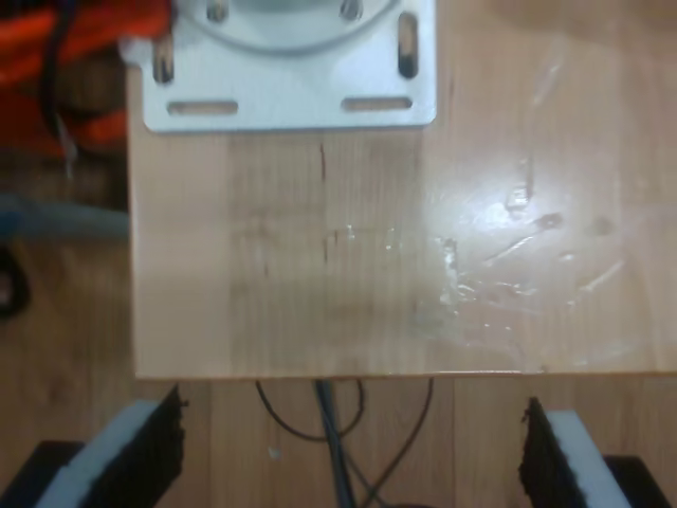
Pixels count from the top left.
**depth from camera for the spot at x=229, y=458
Use millimeters. Answer in JSON.**
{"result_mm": 858}

**I want to know how far the spot at x=434, y=491 is from the camera. Use millimeters. Answer in JSON.**
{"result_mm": 857}

**What distance is the spot at x=291, y=197 from the camera at? Use millimeters. Answer in JSON.**
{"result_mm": 285}

**Out of the spot at x=315, y=491 and the spot at x=178, y=33, which is closer in? Answer in JSON.**
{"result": "spot at x=178, y=33"}

**Work out how far the spot at x=112, y=356 is from the spot at x=434, y=491. Use millimeters. Answer in JSON.**
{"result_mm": 460}

